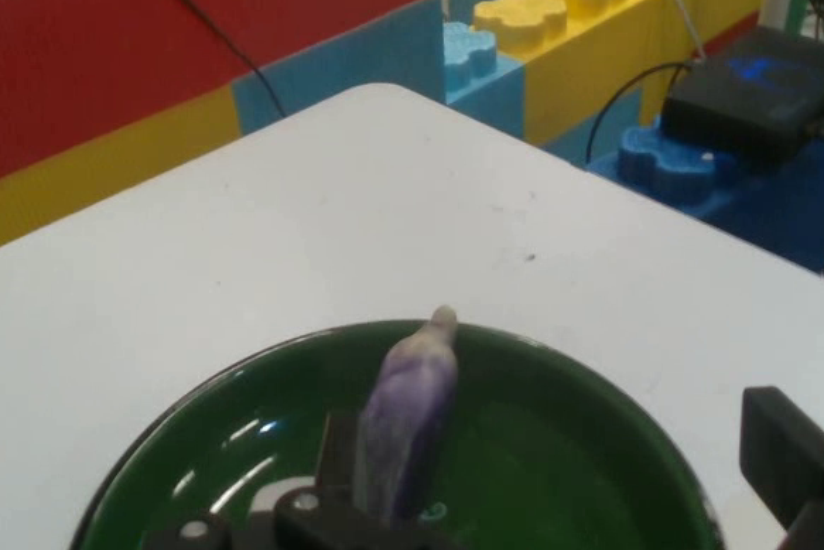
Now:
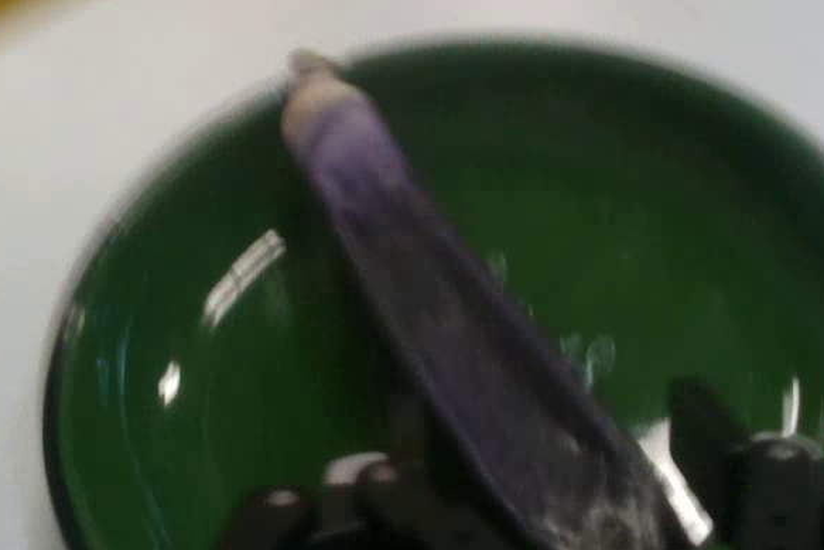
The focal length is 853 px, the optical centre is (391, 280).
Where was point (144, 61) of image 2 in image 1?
[103, 258]
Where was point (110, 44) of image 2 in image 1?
[79, 241]
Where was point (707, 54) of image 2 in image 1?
[527, 284]
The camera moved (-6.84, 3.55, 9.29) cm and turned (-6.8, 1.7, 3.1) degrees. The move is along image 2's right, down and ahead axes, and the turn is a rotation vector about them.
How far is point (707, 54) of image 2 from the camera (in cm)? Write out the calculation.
Same point in image 1: (527, 284)
Lens distortion: small
With the camera's turn undone = (527, 284) rotated by (6.8, -1.7, -3.1) degrees = (499, 176)
Parallax in x = 499 − 707 = -208 px
Pixels from centre = 499 − 391 = 108 px
Depth = (focal length × move right − pixels from centre × move ahead) ÷ parallax = (853 × (-6.84) − 108 × 9.29) ÷ (-208) = (-5834.52 − 1003.32) ÷ (-208) = -6837.84 ÷ (-208) = 32.9 cm
